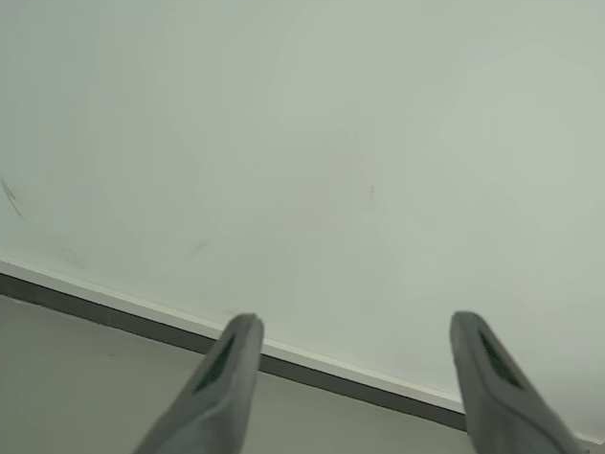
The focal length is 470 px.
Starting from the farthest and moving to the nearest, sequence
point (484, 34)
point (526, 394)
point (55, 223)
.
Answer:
point (55, 223) > point (484, 34) > point (526, 394)

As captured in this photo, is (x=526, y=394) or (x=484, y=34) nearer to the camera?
(x=526, y=394)

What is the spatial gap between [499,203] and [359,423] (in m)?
0.430

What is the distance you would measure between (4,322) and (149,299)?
0.205 meters

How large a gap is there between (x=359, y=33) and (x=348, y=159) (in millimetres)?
149

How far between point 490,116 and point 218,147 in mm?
350

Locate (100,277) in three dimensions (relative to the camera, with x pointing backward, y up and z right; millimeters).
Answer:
(-730, -78, -306)

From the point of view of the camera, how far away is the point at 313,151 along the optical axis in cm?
62.7

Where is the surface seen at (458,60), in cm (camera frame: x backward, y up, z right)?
(-56.8, 19.8, 18.6)

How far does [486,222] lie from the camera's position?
0.650 meters

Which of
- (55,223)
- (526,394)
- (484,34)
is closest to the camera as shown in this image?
(526,394)

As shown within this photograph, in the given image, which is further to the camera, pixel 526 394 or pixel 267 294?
pixel 267 294

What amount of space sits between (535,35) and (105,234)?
2.034 feet

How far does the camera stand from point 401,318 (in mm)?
728

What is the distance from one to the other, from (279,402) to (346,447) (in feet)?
0.433

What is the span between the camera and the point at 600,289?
0.678 meters

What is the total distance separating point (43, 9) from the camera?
58.3cm

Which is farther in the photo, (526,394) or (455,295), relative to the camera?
(455,295)

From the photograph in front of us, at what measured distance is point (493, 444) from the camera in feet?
0.242

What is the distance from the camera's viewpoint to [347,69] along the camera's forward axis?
0.583 m

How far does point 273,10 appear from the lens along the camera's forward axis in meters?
0.565

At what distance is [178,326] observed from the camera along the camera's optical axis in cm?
74.9

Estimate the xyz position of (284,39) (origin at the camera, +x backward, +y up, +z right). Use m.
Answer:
(-0.575, 0.216, -0.019)
